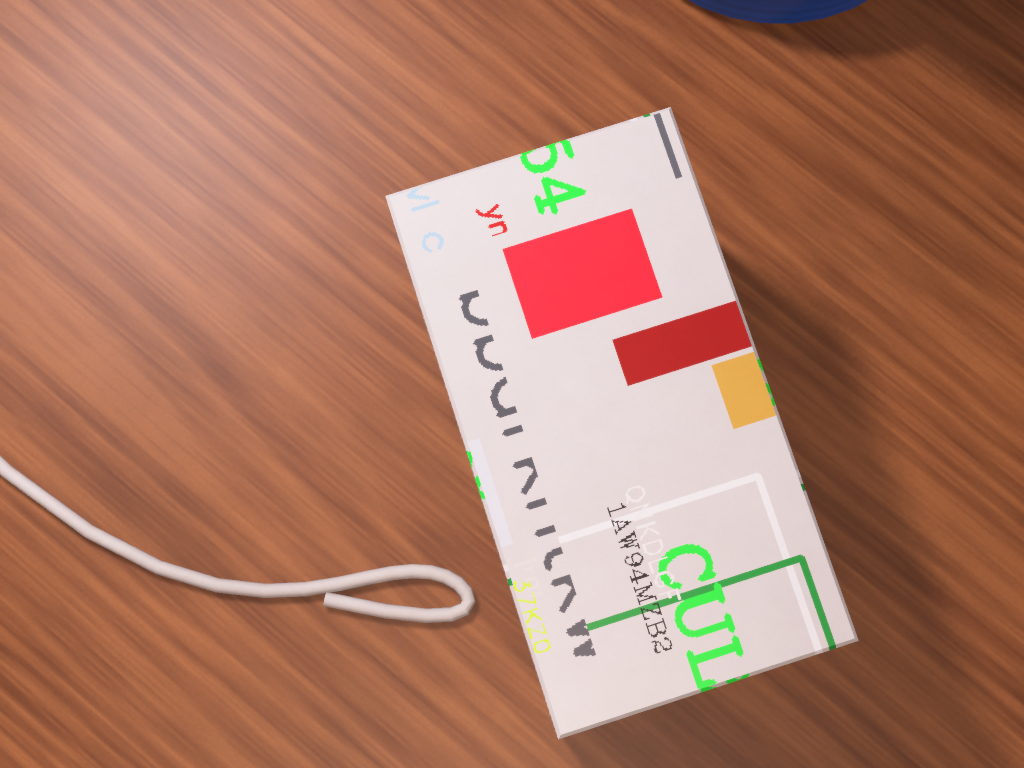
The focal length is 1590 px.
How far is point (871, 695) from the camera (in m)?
0.41
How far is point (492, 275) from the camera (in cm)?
35.4
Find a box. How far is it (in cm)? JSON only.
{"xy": [618, 423], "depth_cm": 34.9}
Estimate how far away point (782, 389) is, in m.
0.43
